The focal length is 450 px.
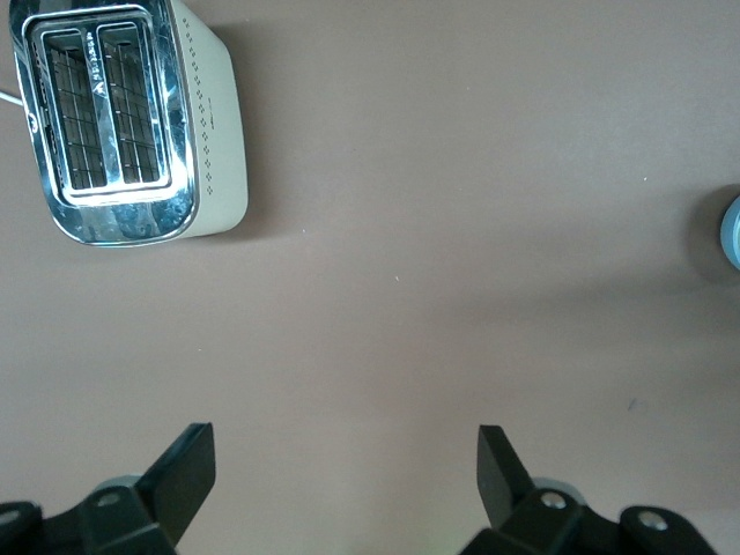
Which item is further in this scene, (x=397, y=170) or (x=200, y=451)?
(x=397, y=170)

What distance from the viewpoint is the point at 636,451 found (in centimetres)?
63.5

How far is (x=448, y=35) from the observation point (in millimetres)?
551

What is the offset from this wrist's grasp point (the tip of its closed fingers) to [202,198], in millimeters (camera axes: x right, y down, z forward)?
(-157, -145, 274)

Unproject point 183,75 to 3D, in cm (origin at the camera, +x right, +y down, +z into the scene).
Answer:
(-17.6, -19.1, 41.2)

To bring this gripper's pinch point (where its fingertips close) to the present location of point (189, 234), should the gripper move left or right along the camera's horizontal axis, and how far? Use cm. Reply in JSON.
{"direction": "left", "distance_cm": 18.1}

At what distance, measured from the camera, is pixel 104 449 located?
66.7 centimetres

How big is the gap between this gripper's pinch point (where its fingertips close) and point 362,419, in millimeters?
497

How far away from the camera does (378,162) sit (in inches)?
22.84

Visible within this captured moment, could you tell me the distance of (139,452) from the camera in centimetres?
66.5

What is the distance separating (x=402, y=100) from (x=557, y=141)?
20.4cm

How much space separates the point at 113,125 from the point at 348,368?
401mm

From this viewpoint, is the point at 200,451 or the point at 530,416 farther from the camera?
the point at 530,416

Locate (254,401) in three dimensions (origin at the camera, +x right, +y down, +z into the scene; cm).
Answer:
(-17.1, 17.2, 64.4)

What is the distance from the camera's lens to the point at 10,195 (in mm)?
606

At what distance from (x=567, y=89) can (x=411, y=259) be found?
289mm

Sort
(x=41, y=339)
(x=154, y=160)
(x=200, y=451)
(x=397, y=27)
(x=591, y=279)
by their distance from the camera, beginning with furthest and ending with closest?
1. (x=41, y=339)
2. (x=591, y=279)
3. (x=397, y=27)
4. (x=154, y=160)
5. (x=200, y=451)

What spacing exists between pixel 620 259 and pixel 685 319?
0.125 m

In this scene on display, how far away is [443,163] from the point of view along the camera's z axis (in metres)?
0.578

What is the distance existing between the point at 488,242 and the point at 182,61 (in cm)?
40.5

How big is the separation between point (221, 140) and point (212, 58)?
0.087 meters

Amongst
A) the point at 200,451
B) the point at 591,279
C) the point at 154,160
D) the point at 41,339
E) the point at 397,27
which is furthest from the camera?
the point at 41,339

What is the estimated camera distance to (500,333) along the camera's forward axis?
0.614 m

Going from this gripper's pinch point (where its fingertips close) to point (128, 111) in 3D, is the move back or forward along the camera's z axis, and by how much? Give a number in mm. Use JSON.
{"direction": "forward", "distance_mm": 271}

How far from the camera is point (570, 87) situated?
21.89 inches

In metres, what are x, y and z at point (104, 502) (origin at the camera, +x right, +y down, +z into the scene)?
(-0.062, 0.051, 0.103)

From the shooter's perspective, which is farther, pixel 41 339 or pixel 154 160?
pixel 41 339
